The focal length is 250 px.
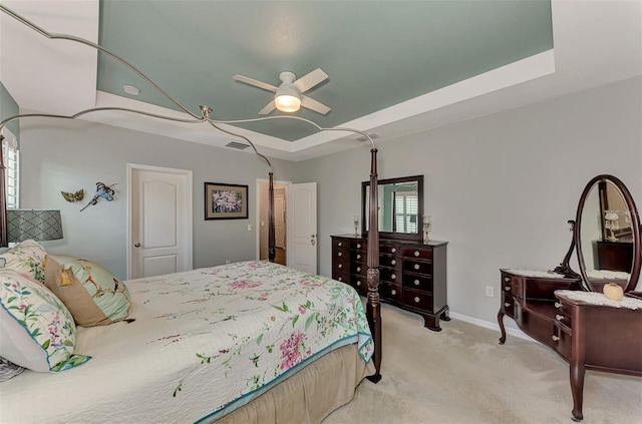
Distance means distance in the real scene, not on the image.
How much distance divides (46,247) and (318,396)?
3.40 meters

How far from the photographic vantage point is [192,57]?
7.30ft

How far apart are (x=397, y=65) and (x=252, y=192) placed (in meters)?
3.31

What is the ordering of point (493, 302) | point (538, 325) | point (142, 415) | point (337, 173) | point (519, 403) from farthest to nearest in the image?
point (337, 173), point (493, 302), point (538, 325), point (519, 403), point (142, 415)

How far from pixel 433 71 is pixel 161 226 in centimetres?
407

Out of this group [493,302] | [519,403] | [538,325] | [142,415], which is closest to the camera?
[142,415]

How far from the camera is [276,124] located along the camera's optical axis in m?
3.86

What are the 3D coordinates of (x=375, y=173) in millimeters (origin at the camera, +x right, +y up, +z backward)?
(472, 329, -2162)

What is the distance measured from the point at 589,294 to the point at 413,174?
7.35 feet

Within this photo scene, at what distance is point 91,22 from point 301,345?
2.43 meters

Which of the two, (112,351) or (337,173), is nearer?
(112,351)

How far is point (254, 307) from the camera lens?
5.23 feet

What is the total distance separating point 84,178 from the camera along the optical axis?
3.09 meters

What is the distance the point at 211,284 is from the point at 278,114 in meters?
2.48

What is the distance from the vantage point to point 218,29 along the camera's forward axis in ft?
6.21

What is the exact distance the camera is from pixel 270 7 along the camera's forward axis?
169 cm

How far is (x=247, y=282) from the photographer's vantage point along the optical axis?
7.23ft

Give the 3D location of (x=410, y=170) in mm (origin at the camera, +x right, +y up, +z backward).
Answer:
(1334, 611, -3721)

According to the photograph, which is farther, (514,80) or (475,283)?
(475,283)

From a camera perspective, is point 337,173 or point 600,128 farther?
point 337,173

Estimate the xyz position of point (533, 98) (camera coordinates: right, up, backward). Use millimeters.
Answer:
(2197, 1174, -2594)

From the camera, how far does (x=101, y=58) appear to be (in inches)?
86.6

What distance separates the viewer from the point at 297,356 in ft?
5.07
